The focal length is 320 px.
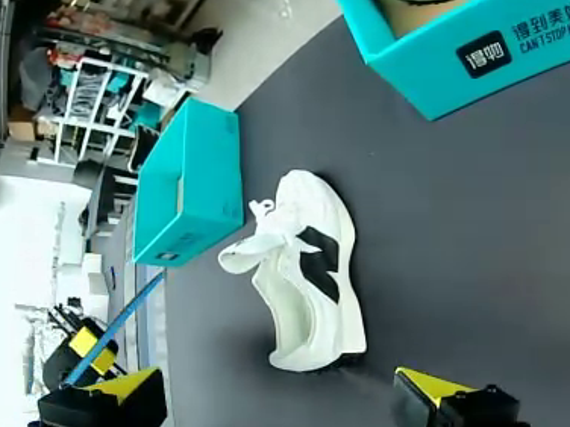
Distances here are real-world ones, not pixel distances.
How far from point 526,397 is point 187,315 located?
2.588ft

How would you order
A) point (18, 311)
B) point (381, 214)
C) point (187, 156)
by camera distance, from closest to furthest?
point (381, 214) → point (187, 156) → point (18, 311)

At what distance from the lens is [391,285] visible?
1.218ft

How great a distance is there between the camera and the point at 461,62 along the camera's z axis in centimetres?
26.7

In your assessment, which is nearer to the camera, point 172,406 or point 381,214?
point 381,214

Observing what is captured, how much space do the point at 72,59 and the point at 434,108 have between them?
137.00 inches

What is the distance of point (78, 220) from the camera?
3.955 metres

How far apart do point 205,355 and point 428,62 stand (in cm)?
72.7

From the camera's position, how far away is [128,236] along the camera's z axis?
5.063ft

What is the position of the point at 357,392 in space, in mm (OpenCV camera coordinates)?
(99, 238, 370)

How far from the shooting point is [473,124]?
0.322 m

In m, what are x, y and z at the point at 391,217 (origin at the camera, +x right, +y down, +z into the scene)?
(0.136, 0.002, 0.392)

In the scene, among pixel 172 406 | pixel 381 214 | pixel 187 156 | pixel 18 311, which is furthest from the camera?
pixel 18 311

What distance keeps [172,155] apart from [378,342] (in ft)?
2.466

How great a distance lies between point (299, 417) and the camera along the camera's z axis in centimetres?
43.5

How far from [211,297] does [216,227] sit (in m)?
0.178

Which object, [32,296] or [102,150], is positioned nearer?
[32,296]

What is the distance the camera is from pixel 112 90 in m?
3.085

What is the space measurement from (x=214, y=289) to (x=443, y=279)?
0.523 metres

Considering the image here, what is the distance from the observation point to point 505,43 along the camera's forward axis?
22.9 cm

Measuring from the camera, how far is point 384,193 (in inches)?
16.07

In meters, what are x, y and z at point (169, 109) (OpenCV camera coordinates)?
(-1.407, -1.318, 3.618)

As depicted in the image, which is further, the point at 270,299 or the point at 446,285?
the point at 270,299
